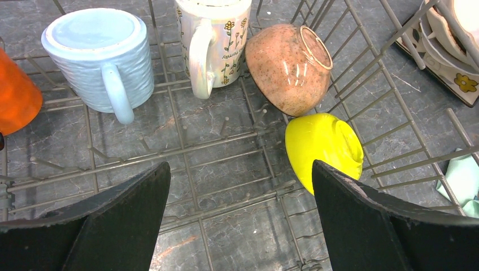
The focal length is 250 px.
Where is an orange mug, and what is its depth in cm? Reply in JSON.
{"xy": [20, 94], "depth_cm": 26.1}
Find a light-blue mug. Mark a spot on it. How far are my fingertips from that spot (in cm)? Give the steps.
Where the fingertips would meet: pixel (240, 166), depth ≈ 14.9 cm
Light-blue mug: pixel (95, 44), depth ≈ 24.3 cm
Ahead = object depth - fingertip depth = 24.3 - 14.9 = 9.4 cm
Right of the fingertips ≈ -14.6 cm
Down from the fingertips ≈ -11.0 cm
Straight-line distance = sqrt(ahead^2 + right^2 + down^2) = sqrt(9.4^2 + (-14.6)^2 + (-11.0)^2) = 20.6 cm
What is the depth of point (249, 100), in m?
0.399
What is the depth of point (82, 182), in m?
0.315
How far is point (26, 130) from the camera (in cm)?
32.4
